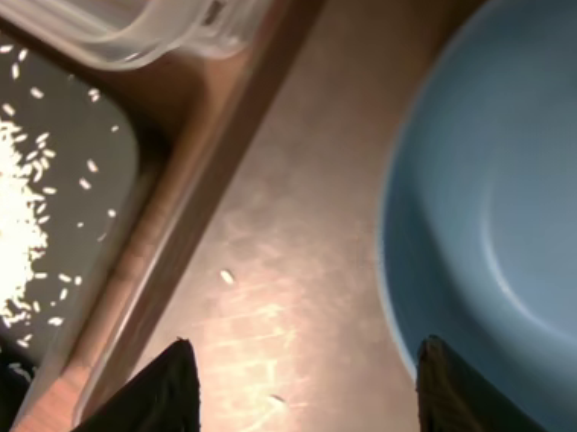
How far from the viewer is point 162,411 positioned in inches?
3.04

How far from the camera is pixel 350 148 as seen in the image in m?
0.216

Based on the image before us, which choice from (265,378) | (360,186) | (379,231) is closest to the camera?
(379,231)

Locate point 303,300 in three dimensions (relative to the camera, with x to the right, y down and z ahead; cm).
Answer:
(0.7, 4.0, 23.4)

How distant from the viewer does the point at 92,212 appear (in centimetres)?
24.9

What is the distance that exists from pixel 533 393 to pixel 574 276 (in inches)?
1.99

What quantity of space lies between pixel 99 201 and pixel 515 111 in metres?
0.195

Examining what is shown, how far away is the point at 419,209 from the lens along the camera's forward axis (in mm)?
194

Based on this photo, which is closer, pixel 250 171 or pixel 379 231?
pixel 379 231

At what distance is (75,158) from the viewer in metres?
0.246

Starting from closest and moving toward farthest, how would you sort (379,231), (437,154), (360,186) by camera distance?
(379,231), (437,154), (360,186)

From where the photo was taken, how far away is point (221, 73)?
0.225 meters

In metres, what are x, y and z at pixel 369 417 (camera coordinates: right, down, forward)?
(0.039, 0.096, 0.237)

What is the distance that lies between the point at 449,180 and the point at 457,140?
0.016 m

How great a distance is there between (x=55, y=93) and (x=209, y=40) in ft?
0.350

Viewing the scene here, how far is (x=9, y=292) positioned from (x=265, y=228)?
5.87 inches

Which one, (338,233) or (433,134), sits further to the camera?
(338,233)

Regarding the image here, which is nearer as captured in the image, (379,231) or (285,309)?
(379,231)

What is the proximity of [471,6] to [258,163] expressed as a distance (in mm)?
111

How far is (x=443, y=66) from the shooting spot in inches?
6.34

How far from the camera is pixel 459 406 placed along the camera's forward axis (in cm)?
6.9

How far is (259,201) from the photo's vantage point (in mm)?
229

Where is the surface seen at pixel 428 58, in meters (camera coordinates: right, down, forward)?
(0.058, -0.066, 0.202)
